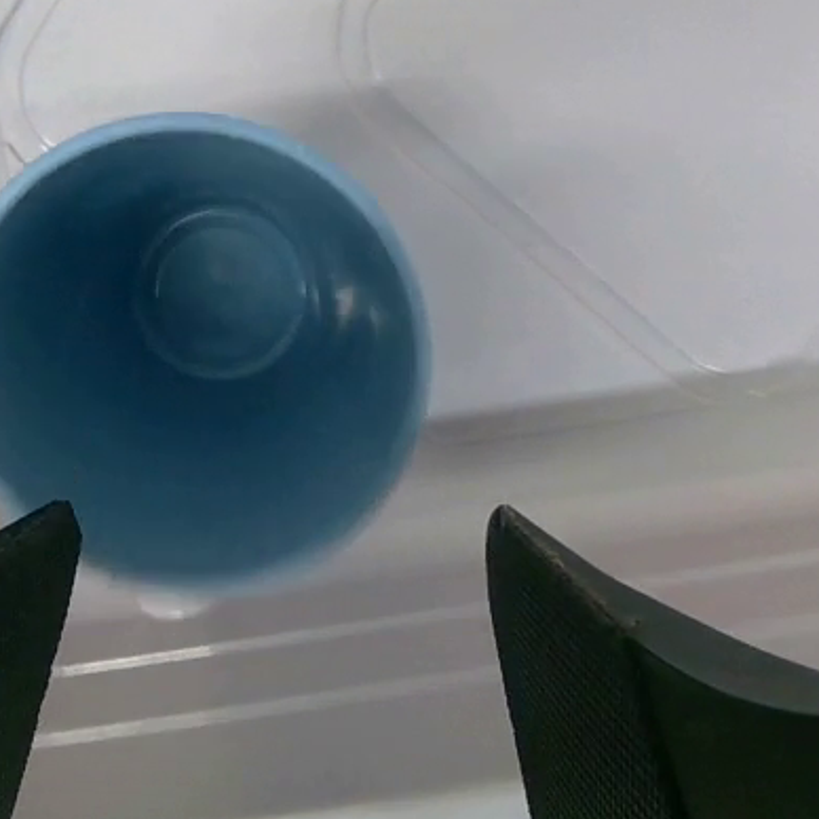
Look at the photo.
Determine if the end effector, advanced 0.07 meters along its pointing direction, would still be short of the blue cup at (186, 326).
Yes

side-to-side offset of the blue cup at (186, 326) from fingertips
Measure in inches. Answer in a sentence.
The lateral move that lines the hand up with the blue cup at (186, 326) is 1.4 inches to the left.

